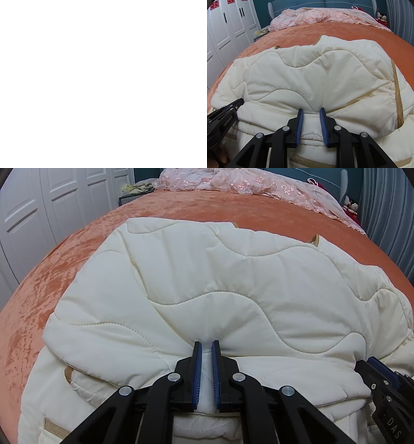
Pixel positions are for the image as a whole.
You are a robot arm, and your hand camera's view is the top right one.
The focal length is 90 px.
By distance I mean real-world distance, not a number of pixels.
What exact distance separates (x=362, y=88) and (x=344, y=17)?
1.174 metres

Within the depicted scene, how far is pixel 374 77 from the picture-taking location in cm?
9.6

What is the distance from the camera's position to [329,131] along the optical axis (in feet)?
0.232

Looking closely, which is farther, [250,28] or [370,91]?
[250,28]

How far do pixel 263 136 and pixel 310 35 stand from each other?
0.482 metres

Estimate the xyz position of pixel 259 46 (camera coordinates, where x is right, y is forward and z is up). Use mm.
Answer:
(-375, 532, 284)

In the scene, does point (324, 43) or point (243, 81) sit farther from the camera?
point (324, 43)

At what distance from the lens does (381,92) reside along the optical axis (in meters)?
0.088

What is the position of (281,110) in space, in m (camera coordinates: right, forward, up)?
(-0.041, 0.118, -0.037)

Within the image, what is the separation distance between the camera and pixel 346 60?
4.32 inches

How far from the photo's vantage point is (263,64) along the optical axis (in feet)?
0.487

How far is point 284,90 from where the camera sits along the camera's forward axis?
12.4 cm

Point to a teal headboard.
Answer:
(325, 1)

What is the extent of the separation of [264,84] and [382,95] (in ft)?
0.571

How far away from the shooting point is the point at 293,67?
0.433ft

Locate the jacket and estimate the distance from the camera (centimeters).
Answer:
[318,74], 11.9 centimeters

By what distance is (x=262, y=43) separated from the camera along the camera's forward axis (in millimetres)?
592

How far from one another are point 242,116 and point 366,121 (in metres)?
0.181

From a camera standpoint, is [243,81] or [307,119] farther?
[243,81]
